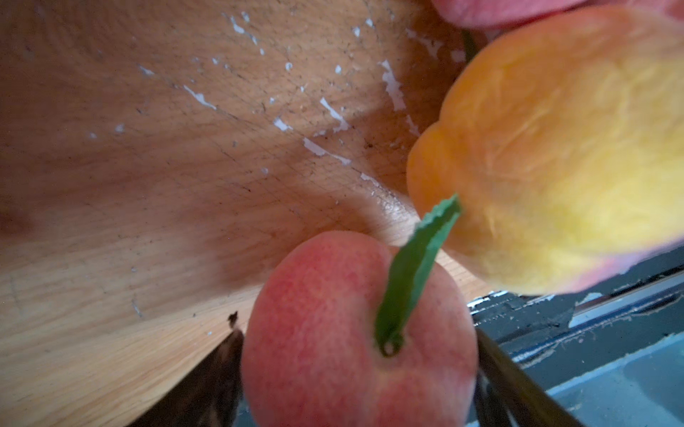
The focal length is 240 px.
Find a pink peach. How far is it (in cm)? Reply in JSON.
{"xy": [333, 333], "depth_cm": 6.4}
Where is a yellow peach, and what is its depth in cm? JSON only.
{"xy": [555, 148], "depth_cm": 5.2}
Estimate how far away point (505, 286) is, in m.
0.077
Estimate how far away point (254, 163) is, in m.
0.104
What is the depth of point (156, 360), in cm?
12.4
